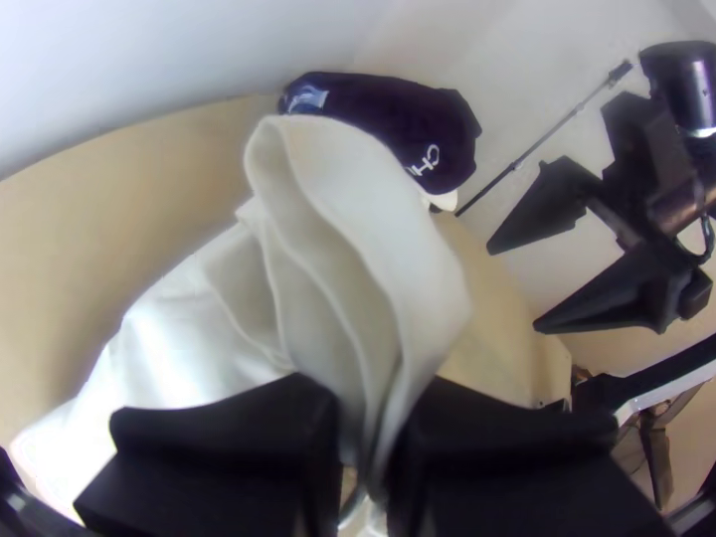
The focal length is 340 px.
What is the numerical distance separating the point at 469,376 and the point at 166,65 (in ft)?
2.006

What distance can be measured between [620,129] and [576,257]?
4.659ft

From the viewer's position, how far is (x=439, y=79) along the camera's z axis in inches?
52.26

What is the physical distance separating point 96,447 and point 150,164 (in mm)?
279

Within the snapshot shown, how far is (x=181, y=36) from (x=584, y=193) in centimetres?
52.3

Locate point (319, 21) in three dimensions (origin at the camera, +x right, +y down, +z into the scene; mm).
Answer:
(-79, -500, 560)

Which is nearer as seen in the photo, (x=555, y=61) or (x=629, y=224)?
(x=629, y=224)

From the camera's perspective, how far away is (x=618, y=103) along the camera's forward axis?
5.78 inches

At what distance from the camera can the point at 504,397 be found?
0.423m

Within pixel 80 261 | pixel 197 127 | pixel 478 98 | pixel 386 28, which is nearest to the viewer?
pixel 80 261

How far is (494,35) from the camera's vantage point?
1.103 meters

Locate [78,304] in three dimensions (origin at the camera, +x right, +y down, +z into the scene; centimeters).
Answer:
(-22.0, 2.7, 20.2)

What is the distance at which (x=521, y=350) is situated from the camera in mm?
509

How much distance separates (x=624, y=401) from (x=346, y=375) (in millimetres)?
447

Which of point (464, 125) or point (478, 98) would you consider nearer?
point (464, 125)

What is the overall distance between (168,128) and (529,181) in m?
1.157

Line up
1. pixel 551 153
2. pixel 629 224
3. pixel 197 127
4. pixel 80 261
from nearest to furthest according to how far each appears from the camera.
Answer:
pixel 629 224 < pixel 80 261 < pixel 197 127 < pixel 551 153

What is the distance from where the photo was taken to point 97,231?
9.47 inches

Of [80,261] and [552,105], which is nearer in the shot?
[80,261]

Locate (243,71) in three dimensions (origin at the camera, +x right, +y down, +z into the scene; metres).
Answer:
(-0.212, -0.365, 0.533)

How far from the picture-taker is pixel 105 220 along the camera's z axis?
0.250 metres

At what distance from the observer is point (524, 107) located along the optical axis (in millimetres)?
1164

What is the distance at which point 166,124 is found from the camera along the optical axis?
0.347 meters
